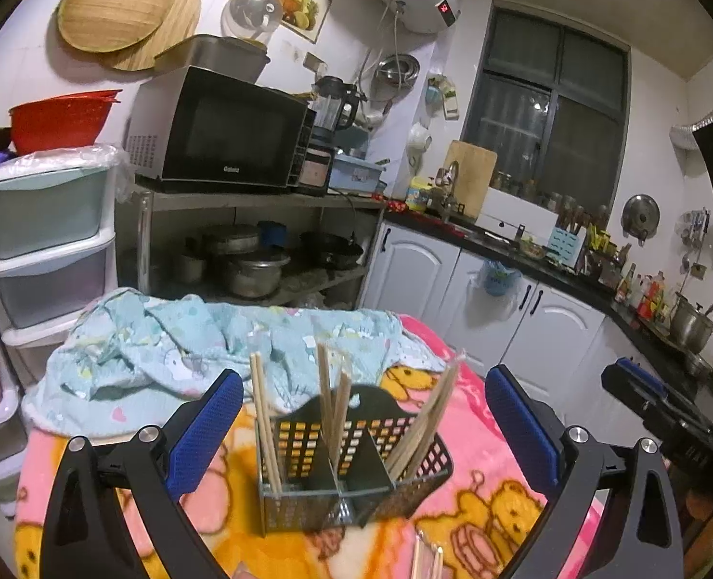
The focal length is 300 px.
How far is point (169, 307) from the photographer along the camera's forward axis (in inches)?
17.18

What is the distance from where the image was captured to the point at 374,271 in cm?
160.1

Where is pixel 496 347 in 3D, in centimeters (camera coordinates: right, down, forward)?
(71.0, 29.2, 137.0)

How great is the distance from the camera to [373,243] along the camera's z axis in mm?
1533

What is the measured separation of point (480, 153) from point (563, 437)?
1.982 m

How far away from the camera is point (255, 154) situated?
675 millimetres

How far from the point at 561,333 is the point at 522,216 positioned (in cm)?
81.7

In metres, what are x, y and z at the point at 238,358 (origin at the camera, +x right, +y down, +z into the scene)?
(-0.168, 0.097, 0.391)

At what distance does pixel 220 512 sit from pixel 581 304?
4.951ft

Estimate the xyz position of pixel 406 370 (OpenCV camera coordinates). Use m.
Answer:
(0.097, 0.157, 0.557)

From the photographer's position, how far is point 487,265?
4.186ft

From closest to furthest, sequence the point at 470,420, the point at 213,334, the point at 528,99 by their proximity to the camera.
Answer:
the point at 213,334 < the point at 470,420 < the point at 528,99

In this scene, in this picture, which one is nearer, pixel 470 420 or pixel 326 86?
pixel 470 420

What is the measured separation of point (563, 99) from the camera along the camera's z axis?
138.2cm

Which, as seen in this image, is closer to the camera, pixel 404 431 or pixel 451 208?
pixel 404 431

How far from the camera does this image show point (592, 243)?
4.480 ft

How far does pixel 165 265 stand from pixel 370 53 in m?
1.557

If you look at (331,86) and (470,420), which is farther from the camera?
(331,86)

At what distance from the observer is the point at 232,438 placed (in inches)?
12.55

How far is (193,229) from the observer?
971 mm

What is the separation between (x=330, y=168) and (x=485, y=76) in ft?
5.484

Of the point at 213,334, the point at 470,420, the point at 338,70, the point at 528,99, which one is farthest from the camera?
the point at 528,99

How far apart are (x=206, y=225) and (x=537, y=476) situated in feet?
3.882
